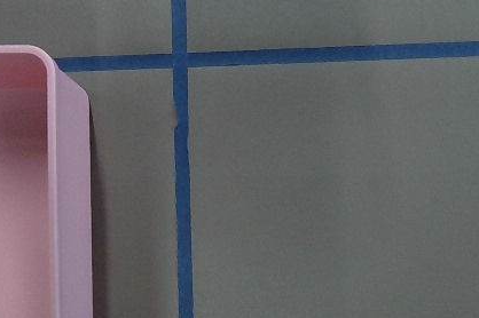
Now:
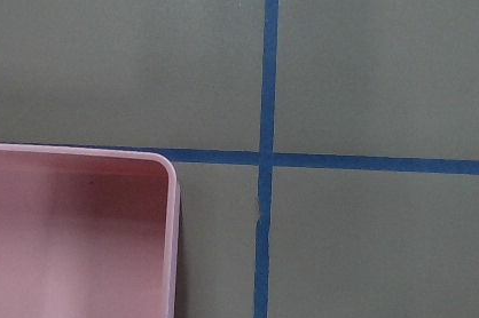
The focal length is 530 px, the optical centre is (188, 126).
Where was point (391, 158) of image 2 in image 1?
[314, 49]
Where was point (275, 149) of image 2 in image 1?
[189, 48]
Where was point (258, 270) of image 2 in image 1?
[178, 180]
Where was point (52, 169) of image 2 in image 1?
out of view
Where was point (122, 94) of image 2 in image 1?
[17, 1]
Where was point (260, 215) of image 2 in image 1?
[177, 121]
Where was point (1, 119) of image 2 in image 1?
out of view
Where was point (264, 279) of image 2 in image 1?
[185, 189]
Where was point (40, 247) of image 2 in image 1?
out of view
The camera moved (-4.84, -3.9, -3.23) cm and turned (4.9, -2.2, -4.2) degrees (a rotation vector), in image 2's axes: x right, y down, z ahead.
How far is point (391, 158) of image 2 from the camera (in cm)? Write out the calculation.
In image 1: (314, 49)
Lens distortion: small
With the camera's turn undone = (314, 49) rotated by (-4.9, 2.2, 4.2) degrees = (338, 104)
Shift in y = 104 − 158 = -54 px
Pixels from centre = 104 − 126 = -22 px
Depth = (focal length × move down − pixels from centre × move ahead) ÷ shift = (530 × (-3.9) − (-22) × (-3.23)) ÷ (-54) = (-2067 − 71.06) ÷ (-54) = -2138.06 ÷ (-54) = 39.6 cm
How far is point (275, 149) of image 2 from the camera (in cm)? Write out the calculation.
In image 1: (189, 48)
Lens distortion: small
With the camera's turn undone = (189, 48) rotated by (-4.9, 2.2, 4.2) degrees = (213, 95)
Shift in x = 213 − 275 = -62 px
Pixels from centre = 213 − 188 = 25 px
Depth = (focal length × move right − pixels from centre × move ahead) ÷ shift = (530 × (-4.84) − 25 × (-3.23)) ÷ (-62) = (-2565.2 − (-80.75)) ÷ (-62) = -2484.45 ÷ (-62) = 40.1 cm
